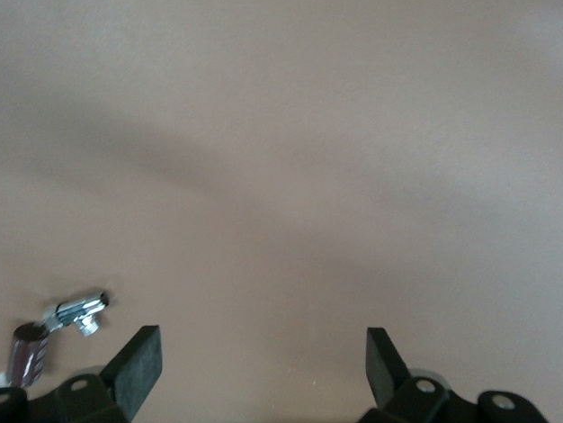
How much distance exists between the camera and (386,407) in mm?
91

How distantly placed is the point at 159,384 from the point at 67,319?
0.127 m

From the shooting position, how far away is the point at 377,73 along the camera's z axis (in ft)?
0.989

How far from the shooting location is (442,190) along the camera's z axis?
13.30 inches

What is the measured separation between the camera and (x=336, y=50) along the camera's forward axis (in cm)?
29.4

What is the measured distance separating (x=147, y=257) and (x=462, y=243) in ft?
1.052

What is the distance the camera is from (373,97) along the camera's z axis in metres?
0.307

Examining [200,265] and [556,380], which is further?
[556,380]

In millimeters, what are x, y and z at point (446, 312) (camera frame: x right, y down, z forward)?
(184, 113, 384)

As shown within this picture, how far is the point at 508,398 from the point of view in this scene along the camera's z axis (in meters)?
0.093

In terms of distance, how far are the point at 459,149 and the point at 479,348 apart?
0.791 ft

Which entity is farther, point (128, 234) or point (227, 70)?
point (128, 234)

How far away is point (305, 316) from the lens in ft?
1.233

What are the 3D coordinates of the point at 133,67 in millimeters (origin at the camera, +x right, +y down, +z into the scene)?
(-123, -120, 291)

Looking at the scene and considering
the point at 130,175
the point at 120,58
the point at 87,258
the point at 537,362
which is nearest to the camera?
the point at 120,58

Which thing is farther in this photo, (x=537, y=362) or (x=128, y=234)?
(x=537, y=362)

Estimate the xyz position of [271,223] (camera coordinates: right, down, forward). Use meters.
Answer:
(-0.010, 0.012, 0.340)

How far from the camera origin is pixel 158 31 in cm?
28.3

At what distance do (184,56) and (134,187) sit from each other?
125 mm

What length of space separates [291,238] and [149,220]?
138 millimetres

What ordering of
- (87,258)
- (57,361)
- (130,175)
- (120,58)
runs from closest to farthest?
(120,58), (130,175), (87,258), (57,361)

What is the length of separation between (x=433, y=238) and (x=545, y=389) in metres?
0.272

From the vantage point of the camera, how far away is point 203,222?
33.7cm
